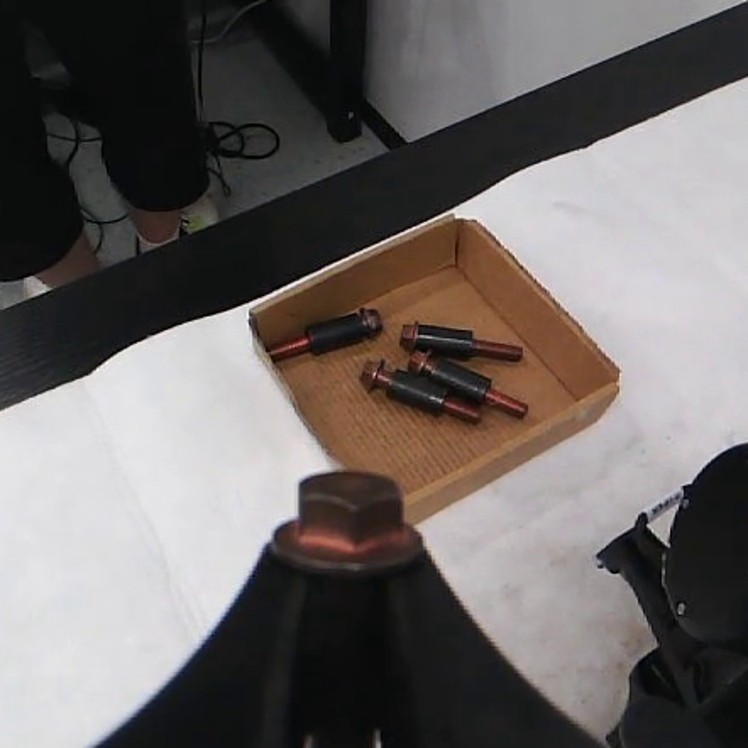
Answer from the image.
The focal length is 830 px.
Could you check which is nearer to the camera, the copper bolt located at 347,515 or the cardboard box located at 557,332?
copper bolt
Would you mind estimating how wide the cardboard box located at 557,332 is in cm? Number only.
16.2
